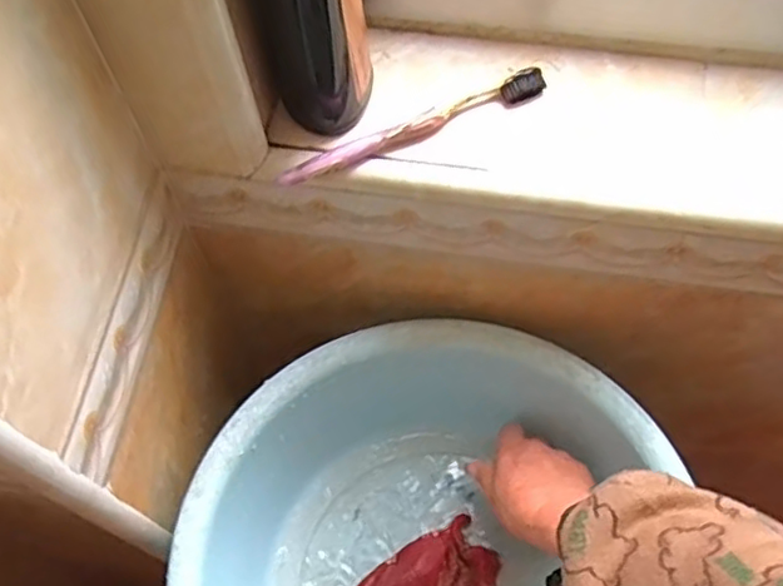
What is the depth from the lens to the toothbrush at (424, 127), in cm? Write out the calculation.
Edge pixels: (283, 183), (544, 78)
Actual span parallel to the image plane ≈ 17.9 cm
Span in pixels = √((544 - 283)² + (183 - 78)²) = 281 px
Focal length ≈ 740 px
Distance = focal length × actual span / span in pixels = 740 × 17.9 / 281 = 47.1 cm
